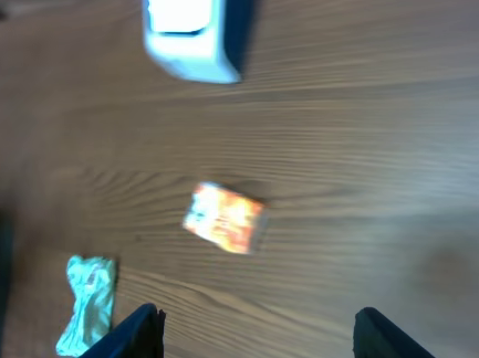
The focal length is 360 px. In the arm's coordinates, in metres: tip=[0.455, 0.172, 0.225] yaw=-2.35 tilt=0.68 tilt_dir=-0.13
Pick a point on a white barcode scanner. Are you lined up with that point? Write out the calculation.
White barcode scanner: pixel (196, 24)
Going straight down, the gripper lands at: (390, 258)
Offset right in the image ≈ -0.156 m
Offset up in the image ≈ 0.211 m
Image right, in the arm's axes = (cos(yaw), sin(yaw)) = (cos(-2.35), sin(-2.35)) = (-0.703, -0.711)
Image up, in the arm's axes = (-sin(yaw), cos(yaw)) = (0.711, -0.703)
Move = offset right × image right + offset up × image up = -0.156 × (-0.703, -0.711) + 0.211 × (0.711, -0.703) = (0.260, -0.037) m
Target = tip + move = (0.455, 0.172) + (0.260, -0.037) = (0.715, 0.135) m
Distance to move = √(0.260² + (-0.037)²) = 0.263 m
Lined up (within 0.02 m)? 0.263 ≥ 0.02, so no
